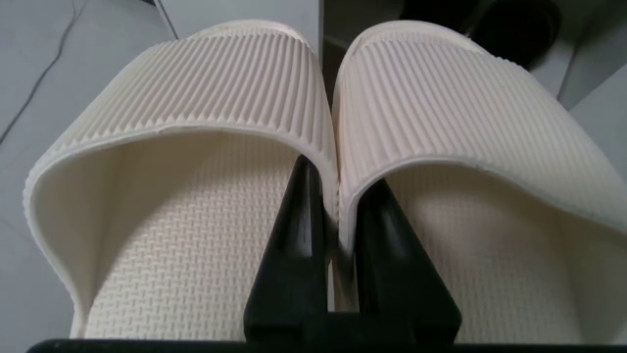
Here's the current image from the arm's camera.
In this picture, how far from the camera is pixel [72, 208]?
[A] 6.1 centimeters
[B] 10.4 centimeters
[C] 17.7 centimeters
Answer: C
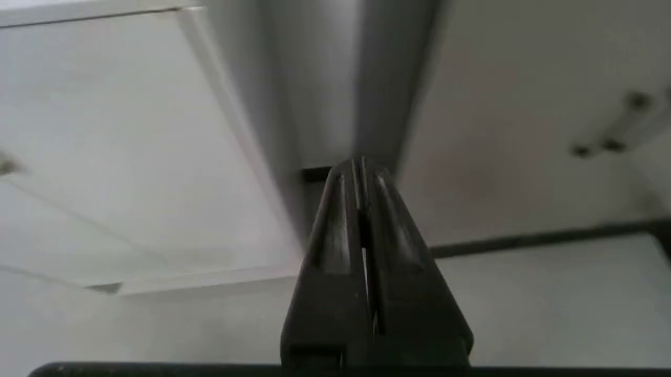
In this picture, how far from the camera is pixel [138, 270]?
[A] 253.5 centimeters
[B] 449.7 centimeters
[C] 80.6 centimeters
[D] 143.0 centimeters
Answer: C
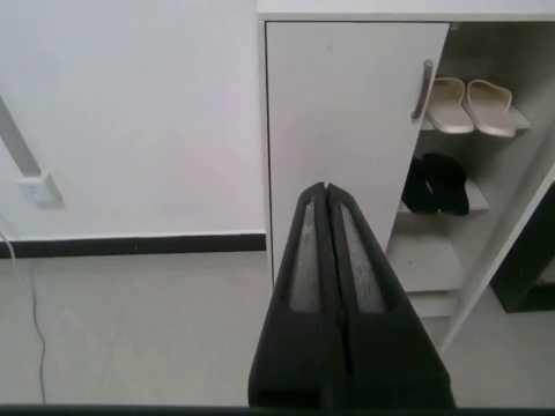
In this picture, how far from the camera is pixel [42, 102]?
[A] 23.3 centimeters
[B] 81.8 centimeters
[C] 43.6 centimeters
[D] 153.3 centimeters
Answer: B
